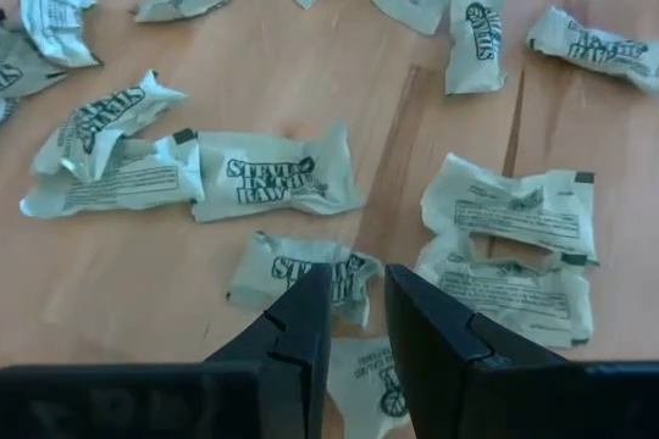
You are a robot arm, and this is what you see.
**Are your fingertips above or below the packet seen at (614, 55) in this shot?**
The fingertips appear below the packet seen at (614, 55) in the shot.

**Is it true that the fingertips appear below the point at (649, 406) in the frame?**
No.

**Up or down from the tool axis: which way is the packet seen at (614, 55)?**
Move the gripper up.

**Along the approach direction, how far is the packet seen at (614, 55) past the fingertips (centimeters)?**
6.7 centimeters.

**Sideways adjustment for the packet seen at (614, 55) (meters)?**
Best guess: 0.098 meters to the right.

